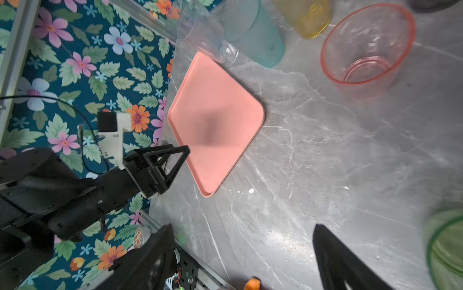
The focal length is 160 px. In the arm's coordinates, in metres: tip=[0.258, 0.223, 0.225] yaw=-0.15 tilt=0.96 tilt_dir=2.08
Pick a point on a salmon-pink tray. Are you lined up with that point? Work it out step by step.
Salmon-pink tray: at (216, 114)
Going straight down, the gripper lands at: (329, 204)
Error right in the picture ≈ -0.263 m
Error up in the picture ≈ 0.205 m
Picture right, in the arm's axes = (cos(yaw), sin(yaw)) = (cos(-0.15), sin(-0.15)) = (0.989, -0.149)
Picture up, in the arm's axes = (-sin(yaw), cos(yaw)) = (0.149, 0.989)
Move = error right × picture right + error up × picture up = -0.263 × (0.989, -0.149) + 0.205 × (0.149, 0.989) = (-0.230, 0.242) m
Goal = tip + move = (0.258, 0.223) + (-0.230, 0.242) = (0.028, 0.465) m
Length of the move = √((-0.230)² + 0.242²) = 0.334 m
Lined up (within 0.02 m)? 0.334 ≥ 0.02, so no
